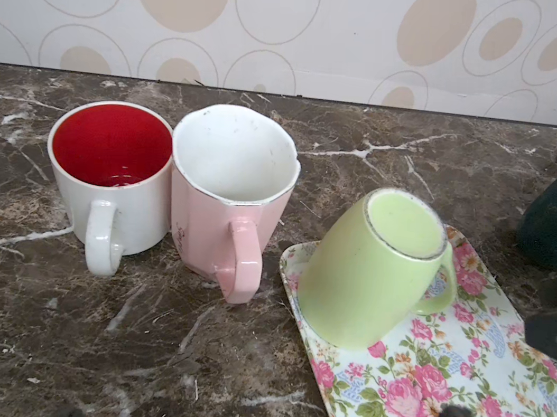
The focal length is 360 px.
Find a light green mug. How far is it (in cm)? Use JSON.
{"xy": [384, 249], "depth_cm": 21.5}
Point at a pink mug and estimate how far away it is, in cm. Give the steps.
Position in the image: (233, 151)
Edges: (194, 270), (251, 110)
Apparent span = √((251 − 194)² + (270 − 110)²) = 170 px
Real span ≈ 11.6 cm
Distance from the camera = focal length × real span / apparent span = 360 × 11.6 / 170 = 24.6 cm
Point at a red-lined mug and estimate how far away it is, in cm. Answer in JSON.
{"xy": [110, 140], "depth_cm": 28.6}
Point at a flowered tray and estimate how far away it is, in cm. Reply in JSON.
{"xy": [455, 357], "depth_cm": 30.0}
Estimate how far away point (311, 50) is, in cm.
47.7
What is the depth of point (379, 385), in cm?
27.2
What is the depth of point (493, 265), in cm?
37.9
